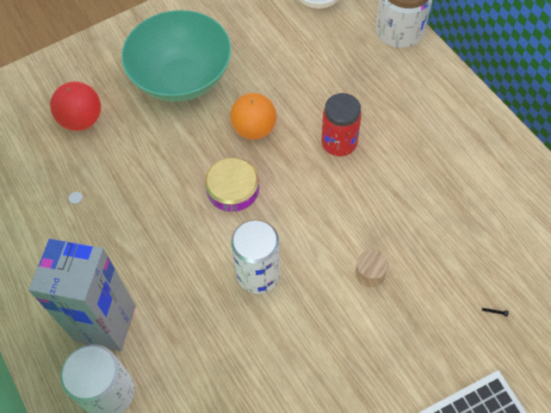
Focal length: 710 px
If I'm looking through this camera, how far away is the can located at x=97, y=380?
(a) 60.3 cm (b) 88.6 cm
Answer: b
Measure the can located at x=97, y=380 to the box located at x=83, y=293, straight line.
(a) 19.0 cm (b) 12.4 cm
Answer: b
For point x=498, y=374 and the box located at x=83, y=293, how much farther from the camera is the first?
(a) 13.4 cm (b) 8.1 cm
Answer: a
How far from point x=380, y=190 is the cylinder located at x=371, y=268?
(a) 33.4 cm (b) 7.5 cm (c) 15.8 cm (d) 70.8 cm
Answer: c
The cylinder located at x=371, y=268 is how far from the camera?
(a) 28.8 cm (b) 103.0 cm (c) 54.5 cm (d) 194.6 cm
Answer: b
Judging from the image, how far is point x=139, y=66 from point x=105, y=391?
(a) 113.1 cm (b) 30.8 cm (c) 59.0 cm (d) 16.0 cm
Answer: c
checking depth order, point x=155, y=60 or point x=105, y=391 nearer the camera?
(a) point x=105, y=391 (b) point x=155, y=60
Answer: a
